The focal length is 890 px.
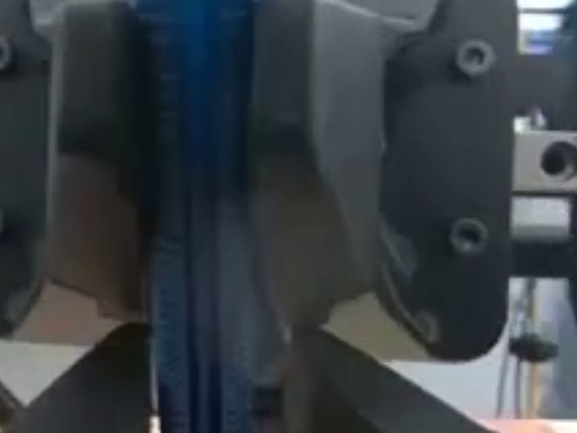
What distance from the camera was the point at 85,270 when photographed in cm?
9.6

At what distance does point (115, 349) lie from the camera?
0.093 metres

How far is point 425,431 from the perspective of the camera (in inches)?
3.09

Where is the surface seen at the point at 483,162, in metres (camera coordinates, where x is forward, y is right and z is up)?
(0.124, 0.026, 0.007)

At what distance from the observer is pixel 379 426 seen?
78 millimetres

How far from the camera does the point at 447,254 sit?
0.123 metres

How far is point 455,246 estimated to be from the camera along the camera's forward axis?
0.405ft

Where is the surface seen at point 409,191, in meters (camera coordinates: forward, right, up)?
(0.121, 0.015, 0.003)

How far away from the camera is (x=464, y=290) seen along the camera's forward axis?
0.123 metres

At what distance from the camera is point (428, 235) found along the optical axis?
12.1cm

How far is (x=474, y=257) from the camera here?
4.91 inches

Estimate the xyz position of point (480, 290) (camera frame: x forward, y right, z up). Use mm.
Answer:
(125, 25, -10)
